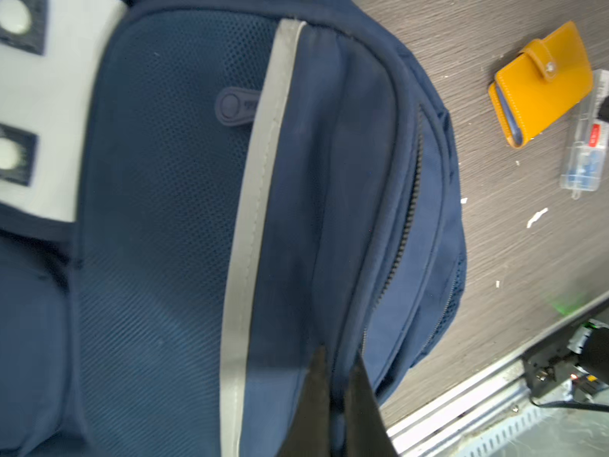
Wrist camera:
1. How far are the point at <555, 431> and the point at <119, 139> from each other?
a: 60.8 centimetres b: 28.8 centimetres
a
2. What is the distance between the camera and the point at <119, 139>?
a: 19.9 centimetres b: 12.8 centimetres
b
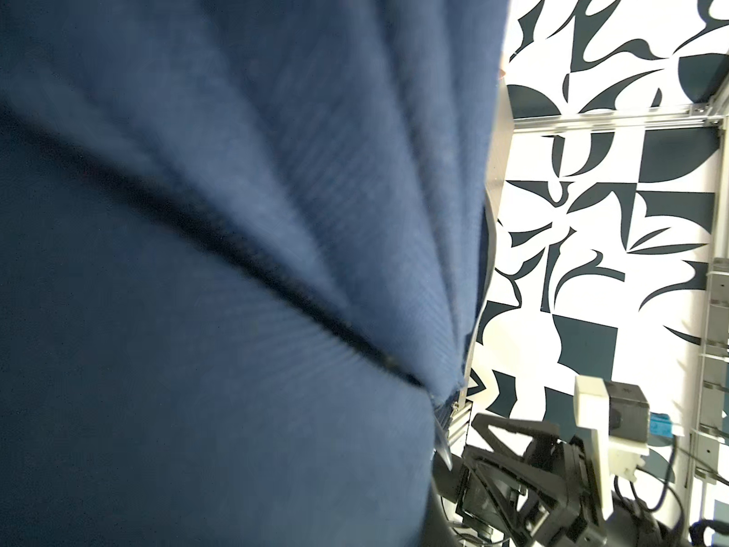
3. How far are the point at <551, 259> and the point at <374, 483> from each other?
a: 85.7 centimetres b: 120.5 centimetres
a
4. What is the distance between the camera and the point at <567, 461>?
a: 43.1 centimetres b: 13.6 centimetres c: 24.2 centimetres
c
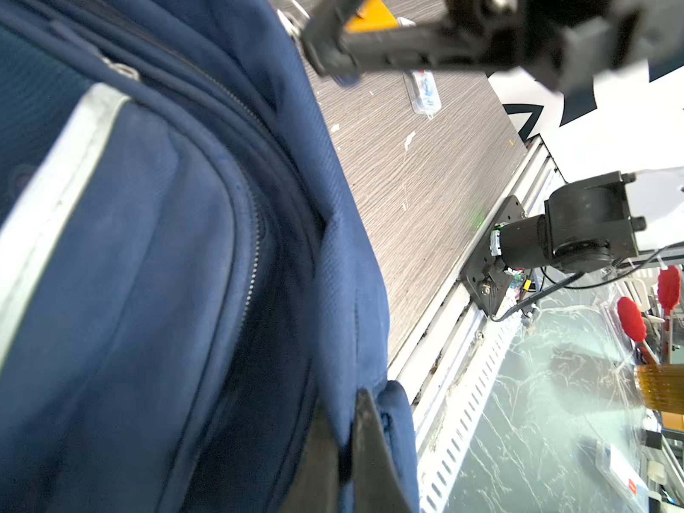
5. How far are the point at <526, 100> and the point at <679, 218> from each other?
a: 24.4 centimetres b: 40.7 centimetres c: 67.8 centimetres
b
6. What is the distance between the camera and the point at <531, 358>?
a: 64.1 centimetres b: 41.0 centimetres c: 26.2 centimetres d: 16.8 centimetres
b
